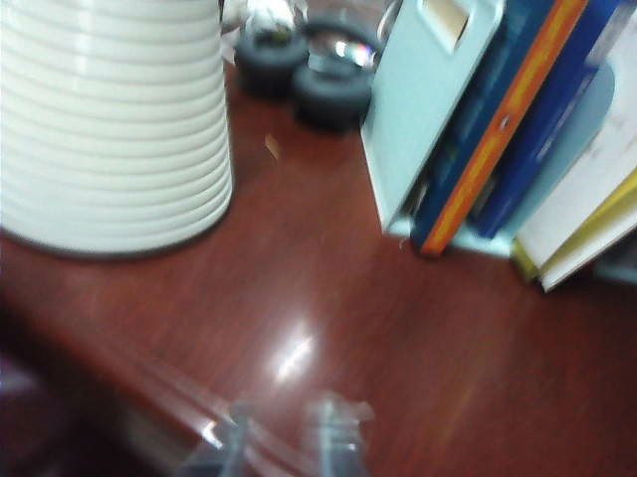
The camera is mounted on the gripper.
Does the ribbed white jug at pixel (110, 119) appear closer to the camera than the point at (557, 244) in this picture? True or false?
True.
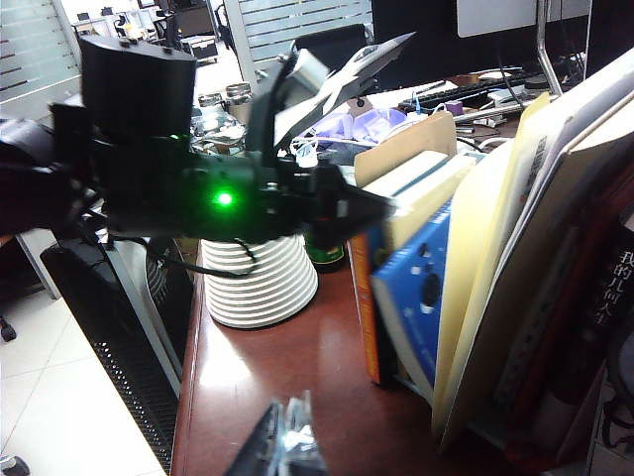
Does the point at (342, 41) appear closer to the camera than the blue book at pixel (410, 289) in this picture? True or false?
False.
